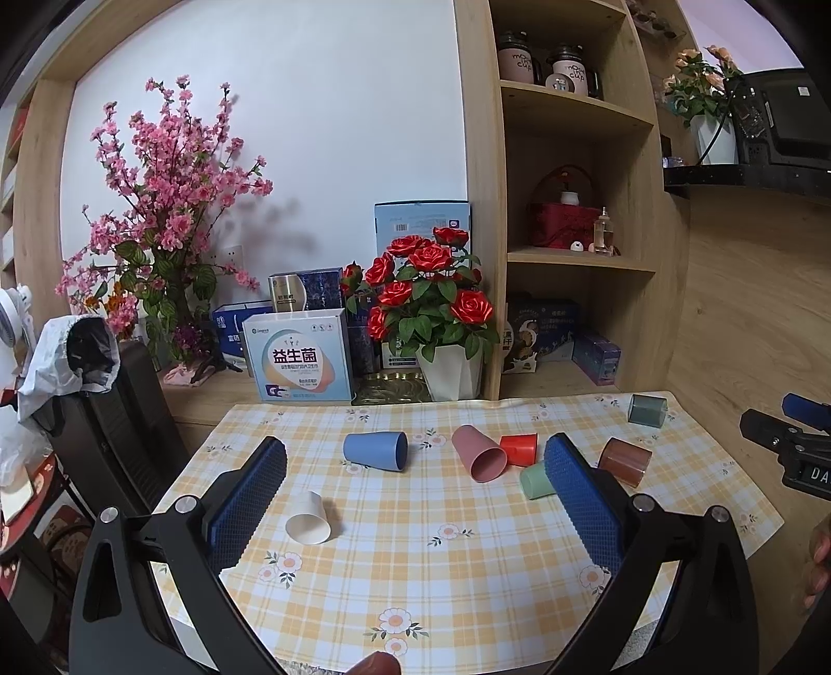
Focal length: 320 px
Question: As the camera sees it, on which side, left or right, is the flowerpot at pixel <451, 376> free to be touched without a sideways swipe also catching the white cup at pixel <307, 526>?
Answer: Right

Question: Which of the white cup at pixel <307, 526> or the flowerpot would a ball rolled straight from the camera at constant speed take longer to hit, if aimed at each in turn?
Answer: The flowerpot

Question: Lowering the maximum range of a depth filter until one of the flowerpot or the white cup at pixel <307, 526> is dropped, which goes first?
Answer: The flowerpot

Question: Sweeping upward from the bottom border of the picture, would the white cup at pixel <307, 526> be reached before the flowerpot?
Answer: Yes

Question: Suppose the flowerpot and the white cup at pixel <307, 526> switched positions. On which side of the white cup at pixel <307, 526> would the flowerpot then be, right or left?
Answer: Left

